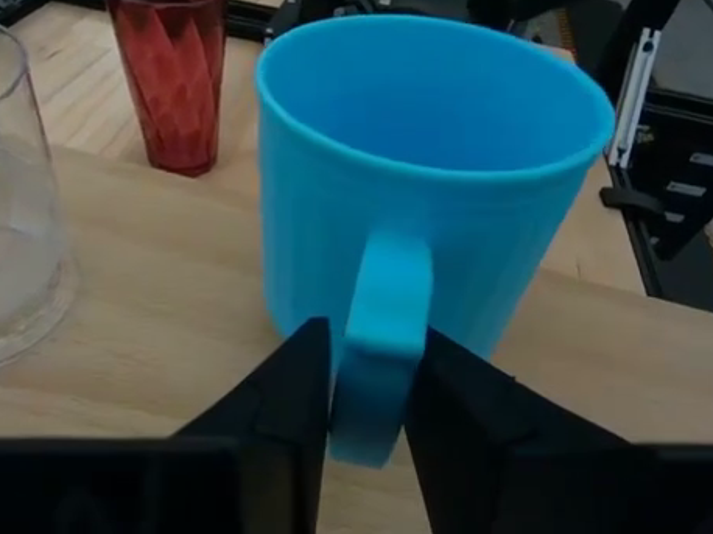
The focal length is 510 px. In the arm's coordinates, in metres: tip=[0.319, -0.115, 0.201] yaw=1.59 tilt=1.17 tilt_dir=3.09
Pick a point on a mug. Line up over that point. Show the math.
Mug: pixel (441, 178)
Where the gripper would land: (366, 346)
Gap right in the image: about 0.007 m
Gap up in the image: about 0.012 m
Image right, in the arm's axes = (cos(yaw), sin(yaw)) = (cos(1.59), sin(1.59)) = (-0.019, 1.000)
Image up, in the arm's axes = (-sin(yaw), cos(yaw)) = (-1.000, -0.019)
Move = gap right * image right + gap up * image up = 0.007 * (-0.019, 1.000) + 0.012 * (-1.000, -0.019) = (-0.012, 0.007) m
New position = tip + move = (0.319, -0.115) + (-0.012, 0.007) = (0.307, -0.108) m
Distance to move = sqrt((-0.012)^2 + 0.007^2) = 0.014 m
Already lined up (within 0.02 m)? 0.014 < 0.02, so yes
